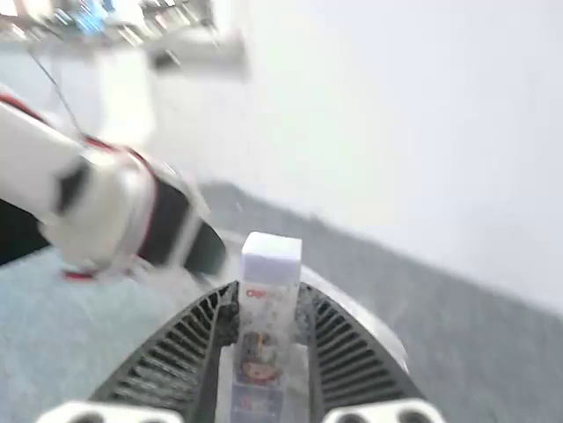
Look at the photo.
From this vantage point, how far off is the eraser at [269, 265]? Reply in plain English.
The scene depth at the eraser at [269, 265] is 4.6 inches.
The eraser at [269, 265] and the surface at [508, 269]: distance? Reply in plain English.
The distance of the eraser at [269, 265] from the surface at [508, 269] is about 18.7 inches.
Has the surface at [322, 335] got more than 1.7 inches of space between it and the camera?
yes
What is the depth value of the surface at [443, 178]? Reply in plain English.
The photo places the surface at [443, 178] at a depth of 20.3 inches.
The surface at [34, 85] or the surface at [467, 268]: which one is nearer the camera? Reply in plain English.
Of the two, the surface at [34, 85] and the surface at [467, 268], the one nearest the camera is the surface at [467, 268].
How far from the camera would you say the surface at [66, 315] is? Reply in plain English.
The surface at [66, 315] appears at a camera distance of 18.5 inches.
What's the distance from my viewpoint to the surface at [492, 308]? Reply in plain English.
Looking through the camera, the surface at [492, 308] is about 18.2 inches away.
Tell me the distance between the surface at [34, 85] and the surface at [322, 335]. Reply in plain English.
The distance from the surface at [34, 85] to the surface at [322, 335] is 56.0 inches.
